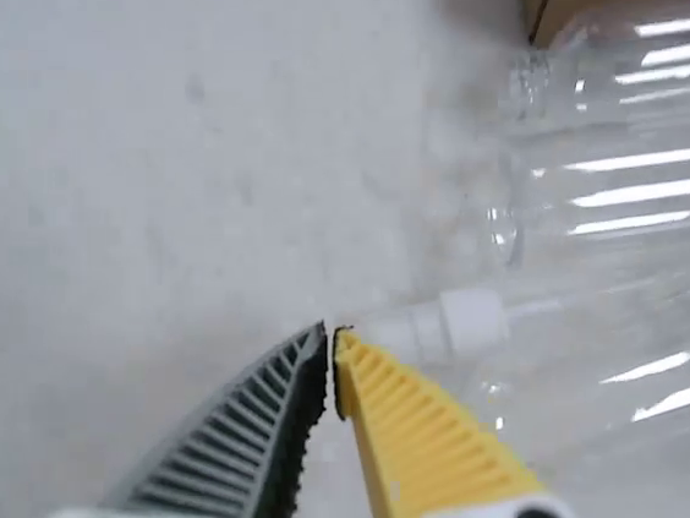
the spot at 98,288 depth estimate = 0.20 meters.
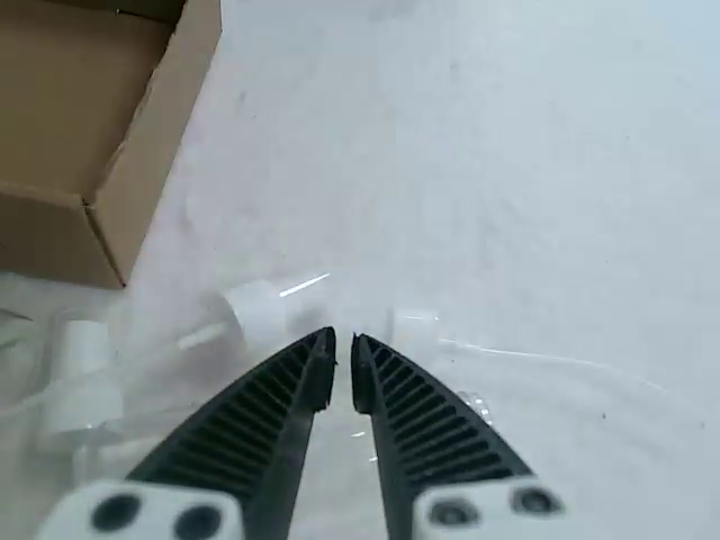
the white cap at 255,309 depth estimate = 0.20 meters.
